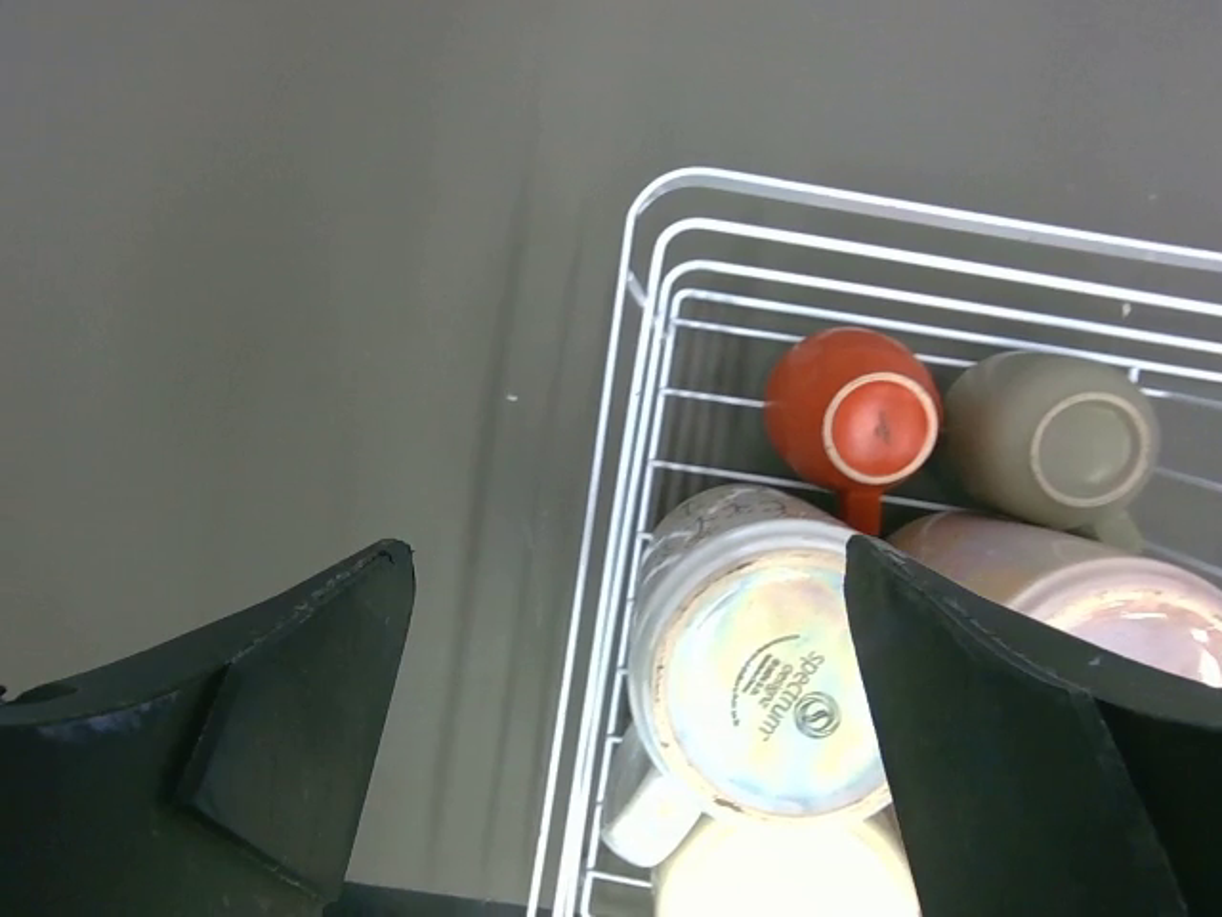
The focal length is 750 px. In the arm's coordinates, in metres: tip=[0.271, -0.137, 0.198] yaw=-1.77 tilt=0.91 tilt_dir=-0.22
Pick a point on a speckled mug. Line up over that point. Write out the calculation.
Speckled mug: pixel (764, 679)
Where the gripper would land: (620, 519)
Error right in the picture ≈ 0.037 m
Error up in the picture ≈ -0.037 m
Picture right, in the arm's axes = (cos(yaw), sin(yaw)) = (cos(-1.77), sin(-1.77)) = (-0.198, -0.980)
Picture up, in the arm's axes = (-sin(yaw), cos(yaw)) = (0.980, -0.198)
Move = error right × picture right + error up × picture up = 0.037 × (-0.198, -0.980) + (-0.037) × (0.980, -0.198) = (-0.044, -0.029) m
New position = tip + move = (0.271, -0.137) + (-0.044, -0.029) = (0.227, -0.166) m
Distance to move = √((-0.044)² + (-0.029)²) = 0.053 m
Lined up before moving (within 0.02 m)? 0.053 ≥ 0.02, so no
